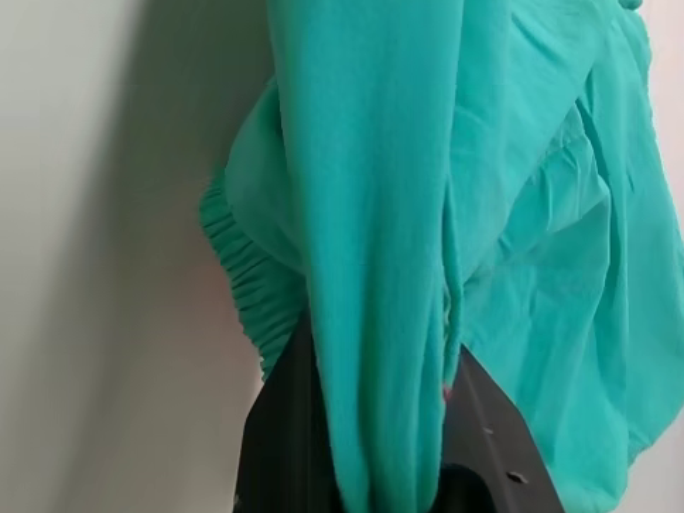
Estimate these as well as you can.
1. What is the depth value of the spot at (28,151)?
3.4 in
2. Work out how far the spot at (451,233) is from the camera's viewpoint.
2.8 in
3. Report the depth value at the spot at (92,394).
3.8 in
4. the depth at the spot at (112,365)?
3.9 in
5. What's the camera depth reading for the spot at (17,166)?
3.3 in
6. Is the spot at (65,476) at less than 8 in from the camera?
yes
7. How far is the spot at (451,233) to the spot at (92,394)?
2.7 in
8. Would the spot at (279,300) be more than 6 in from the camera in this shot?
no
